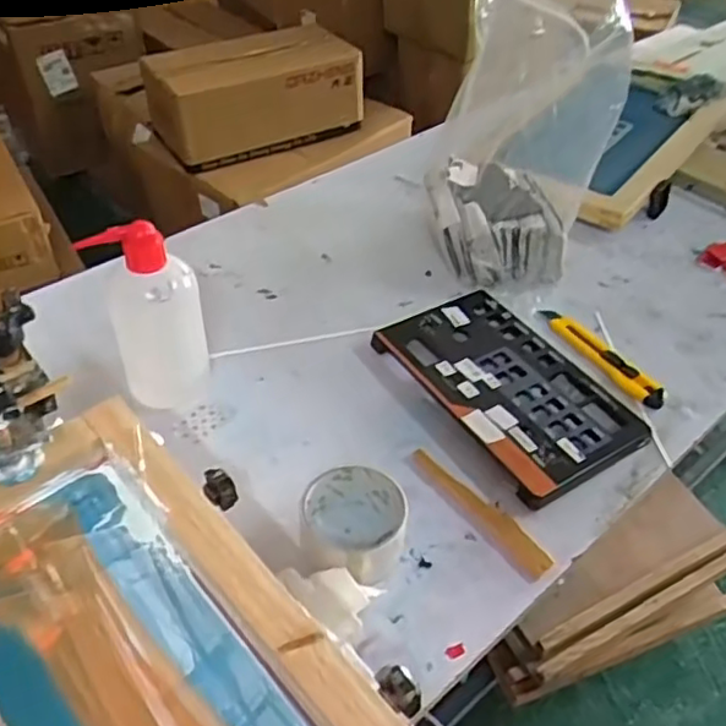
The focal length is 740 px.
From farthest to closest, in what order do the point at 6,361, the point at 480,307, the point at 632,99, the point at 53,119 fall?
the point at 53,119
the point at 632,99
the point at 480,307
the point at 6,361

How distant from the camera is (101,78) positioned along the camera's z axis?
1.800 meters

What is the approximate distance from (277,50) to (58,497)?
1266mm

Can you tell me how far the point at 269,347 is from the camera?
75.6 cm

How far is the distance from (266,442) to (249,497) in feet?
0.199

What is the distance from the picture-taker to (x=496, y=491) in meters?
0.648

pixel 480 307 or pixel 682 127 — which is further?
pixel 682 127

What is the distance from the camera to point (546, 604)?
112.0 cm

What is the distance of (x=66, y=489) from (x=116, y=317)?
18.5 centimetres

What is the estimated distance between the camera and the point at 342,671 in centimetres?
41.4

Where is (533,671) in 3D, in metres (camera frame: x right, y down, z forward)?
(0.240, 0.433, 1.053)

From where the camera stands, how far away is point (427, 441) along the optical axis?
68.1 cm

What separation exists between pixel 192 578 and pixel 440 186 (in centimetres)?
52.9

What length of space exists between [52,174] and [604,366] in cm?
190.5

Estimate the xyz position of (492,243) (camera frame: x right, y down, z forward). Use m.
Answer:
(0.143, -0.132, 0.804)

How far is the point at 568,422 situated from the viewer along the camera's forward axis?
690 mm

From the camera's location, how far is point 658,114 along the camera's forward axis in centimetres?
107.8

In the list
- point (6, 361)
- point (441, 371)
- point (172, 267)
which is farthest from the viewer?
point (441, 371)

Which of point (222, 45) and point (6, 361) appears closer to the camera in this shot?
point (6, 361)

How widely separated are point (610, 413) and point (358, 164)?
1.673 feet

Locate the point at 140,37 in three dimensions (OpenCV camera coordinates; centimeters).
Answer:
(-60.7, -88.7, 198.5)

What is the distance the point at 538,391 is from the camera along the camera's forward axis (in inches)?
28.26
